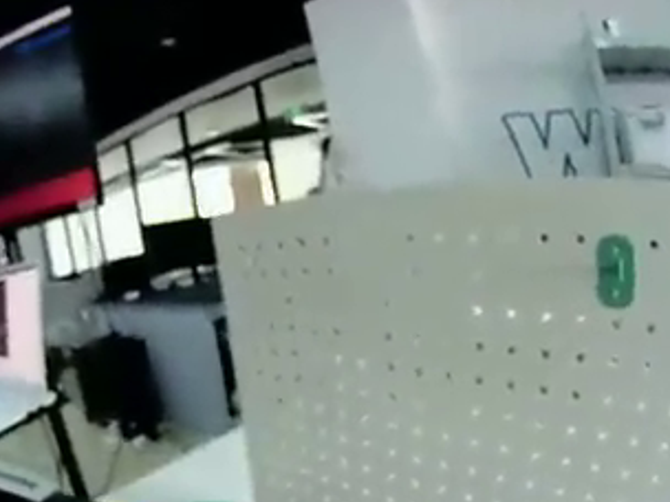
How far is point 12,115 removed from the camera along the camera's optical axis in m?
0.594

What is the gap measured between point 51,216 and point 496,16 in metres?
2.761

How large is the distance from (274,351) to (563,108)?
2593 millimetres

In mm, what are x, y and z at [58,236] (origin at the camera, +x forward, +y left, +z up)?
(4908, 3250, 293)

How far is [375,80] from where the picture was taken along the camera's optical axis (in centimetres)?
273.7

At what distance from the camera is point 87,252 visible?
5.069 meters

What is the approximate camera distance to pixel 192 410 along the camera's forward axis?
238.0cm

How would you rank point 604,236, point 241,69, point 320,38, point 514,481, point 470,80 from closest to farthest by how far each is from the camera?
point 604,236 → point 514,481 → point 470,80 → point 320,38 → point 241,69

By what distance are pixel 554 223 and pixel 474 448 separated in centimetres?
18.0

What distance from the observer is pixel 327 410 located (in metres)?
0.420

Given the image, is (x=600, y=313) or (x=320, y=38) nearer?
(x=600, y=313)

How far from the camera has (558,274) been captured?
28.9 cm

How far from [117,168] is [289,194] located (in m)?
2.530

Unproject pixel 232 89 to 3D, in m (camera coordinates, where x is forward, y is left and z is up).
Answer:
(4.166, 0.869, 1.554)

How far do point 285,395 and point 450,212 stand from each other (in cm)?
24.7

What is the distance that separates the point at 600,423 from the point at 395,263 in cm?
19.5

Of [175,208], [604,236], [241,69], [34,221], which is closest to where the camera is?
[604,236]

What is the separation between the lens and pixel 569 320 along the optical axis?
28.7cm

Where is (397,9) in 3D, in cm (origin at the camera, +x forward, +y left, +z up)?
(258.4, -46.4, 147.9)

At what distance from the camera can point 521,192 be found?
11.73 inches

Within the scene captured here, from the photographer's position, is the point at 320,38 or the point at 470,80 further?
the point at 320,38

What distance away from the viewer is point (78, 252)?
5.010 metres

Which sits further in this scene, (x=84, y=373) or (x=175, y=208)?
(x=175, y=208)
